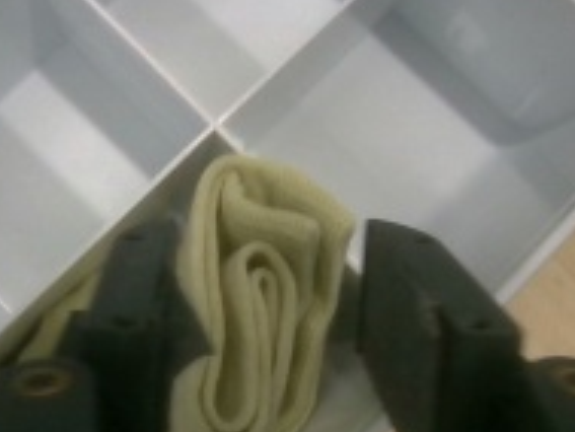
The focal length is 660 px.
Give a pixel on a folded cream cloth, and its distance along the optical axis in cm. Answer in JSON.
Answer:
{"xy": [257, 305], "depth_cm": 11.0}

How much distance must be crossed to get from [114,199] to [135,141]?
0.02 meters

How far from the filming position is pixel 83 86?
19.2 centimetres

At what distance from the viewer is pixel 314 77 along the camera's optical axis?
0.19 m

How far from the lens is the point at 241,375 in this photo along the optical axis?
0.357ft

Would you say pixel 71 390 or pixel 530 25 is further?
pixel 530 25

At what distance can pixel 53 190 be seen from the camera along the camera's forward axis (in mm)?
187

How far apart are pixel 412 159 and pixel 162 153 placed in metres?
0.07

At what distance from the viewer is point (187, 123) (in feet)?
0.51

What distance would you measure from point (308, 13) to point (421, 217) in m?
0.07

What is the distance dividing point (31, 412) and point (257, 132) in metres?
0.13

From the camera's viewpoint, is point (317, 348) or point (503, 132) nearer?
point (317, 348)

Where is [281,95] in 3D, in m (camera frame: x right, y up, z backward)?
(-0.002, 0.031, -0.173)

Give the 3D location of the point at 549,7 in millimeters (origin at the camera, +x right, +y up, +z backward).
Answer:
(60, 48, -162)

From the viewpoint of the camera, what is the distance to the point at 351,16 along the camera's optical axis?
16.5 cm

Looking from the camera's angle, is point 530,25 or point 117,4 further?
point 117,4

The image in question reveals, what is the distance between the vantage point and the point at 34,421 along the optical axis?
0.06 metres

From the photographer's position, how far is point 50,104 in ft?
0.63
